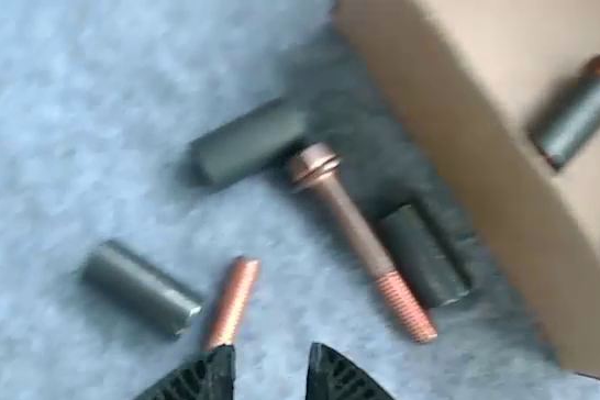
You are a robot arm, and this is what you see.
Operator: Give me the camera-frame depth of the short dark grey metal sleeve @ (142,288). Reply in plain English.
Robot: It's roughly 5.7 inches from the lens.
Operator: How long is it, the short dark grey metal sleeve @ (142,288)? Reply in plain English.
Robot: My estimate is 1.4 inches.
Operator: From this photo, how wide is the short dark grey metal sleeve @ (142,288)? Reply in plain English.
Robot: My estimate is 0.6 inches.
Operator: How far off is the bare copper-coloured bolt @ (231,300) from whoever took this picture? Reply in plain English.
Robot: It's about 6.2 inches away.
